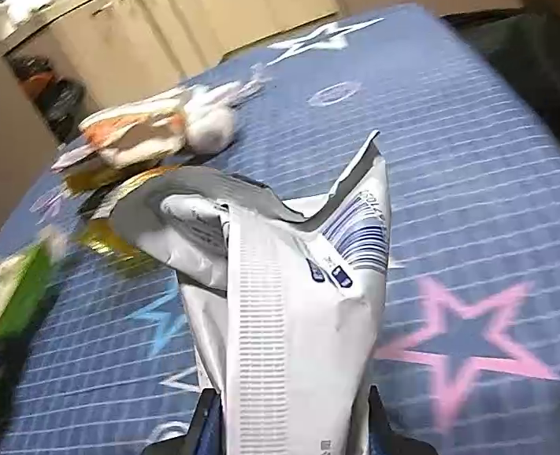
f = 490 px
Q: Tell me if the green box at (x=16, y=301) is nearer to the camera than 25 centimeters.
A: no
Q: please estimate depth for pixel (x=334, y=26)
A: 64.9 centimeters
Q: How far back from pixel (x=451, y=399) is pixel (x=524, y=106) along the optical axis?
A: 14.1 centimeters
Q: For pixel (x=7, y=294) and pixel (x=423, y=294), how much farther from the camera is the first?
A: 10.7 centimeters
